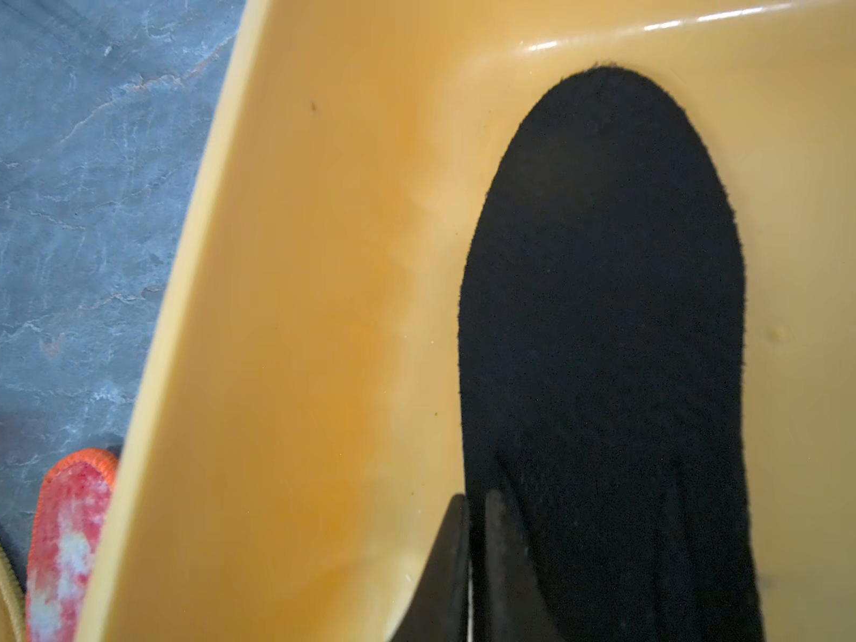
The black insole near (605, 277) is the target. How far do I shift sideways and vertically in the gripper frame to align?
Right 0.038 m / up 0.049 m.
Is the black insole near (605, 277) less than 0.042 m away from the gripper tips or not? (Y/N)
N.
